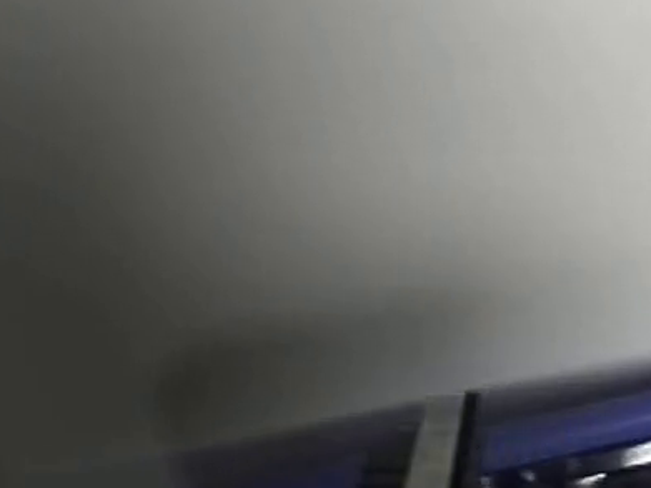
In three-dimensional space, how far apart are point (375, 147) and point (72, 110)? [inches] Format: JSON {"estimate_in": 3.4}
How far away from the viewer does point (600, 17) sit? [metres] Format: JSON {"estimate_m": 0.336}
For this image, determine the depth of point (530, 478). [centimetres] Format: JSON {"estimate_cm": 36.5}
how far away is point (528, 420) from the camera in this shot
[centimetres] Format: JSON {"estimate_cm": 35.9}
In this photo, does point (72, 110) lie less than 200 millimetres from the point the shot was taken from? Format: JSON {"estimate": false}
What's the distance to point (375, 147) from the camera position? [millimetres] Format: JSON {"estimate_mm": 351}
